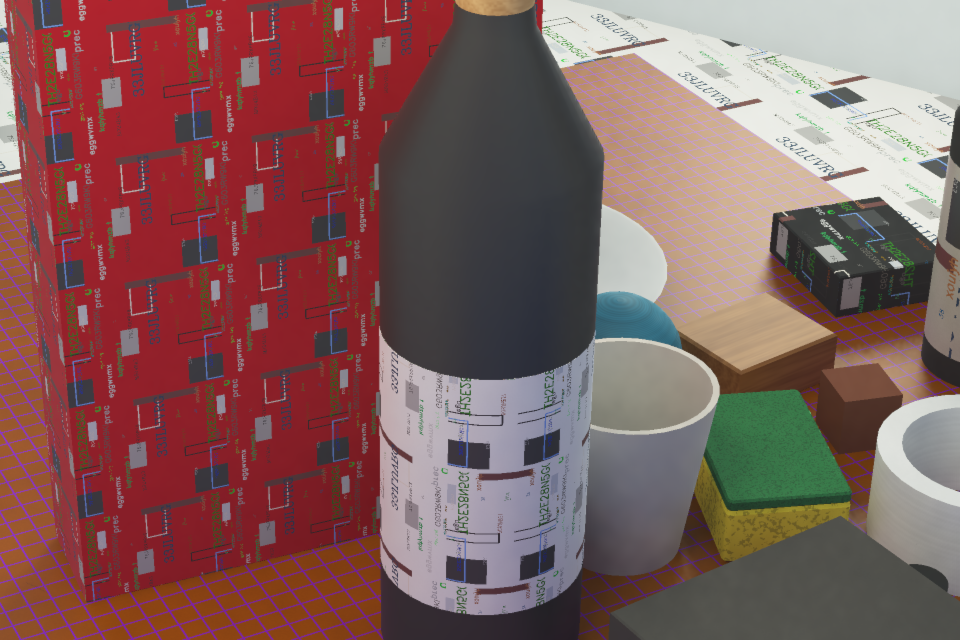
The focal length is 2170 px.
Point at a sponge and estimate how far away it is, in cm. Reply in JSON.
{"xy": [766, 473], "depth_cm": 100.7}
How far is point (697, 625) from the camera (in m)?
0.892
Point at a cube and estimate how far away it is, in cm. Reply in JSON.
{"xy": [855, 406], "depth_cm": 107.3}
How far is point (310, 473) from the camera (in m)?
0.986
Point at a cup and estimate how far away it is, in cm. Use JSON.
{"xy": [643, 463], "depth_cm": 95.3}
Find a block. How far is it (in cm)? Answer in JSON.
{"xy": [760, 346], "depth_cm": 112.0}
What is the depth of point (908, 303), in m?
1.217
